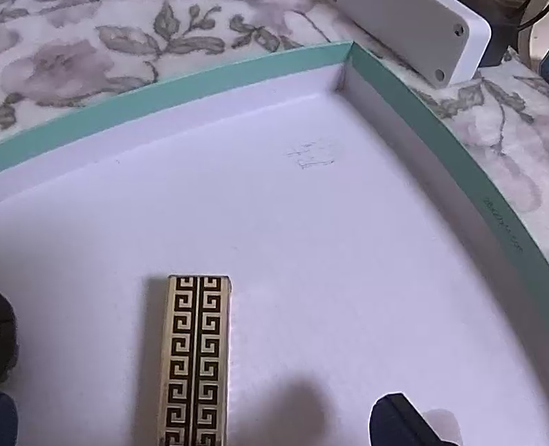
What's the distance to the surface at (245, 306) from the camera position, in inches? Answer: The depth is 5.8 in.
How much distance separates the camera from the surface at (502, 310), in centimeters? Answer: It's roughly 15.7 cm from the lens.
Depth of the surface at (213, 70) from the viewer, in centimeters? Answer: Maybe 17.4 cm.
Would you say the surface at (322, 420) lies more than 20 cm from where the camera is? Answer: No
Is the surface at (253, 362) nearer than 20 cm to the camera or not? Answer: Yes
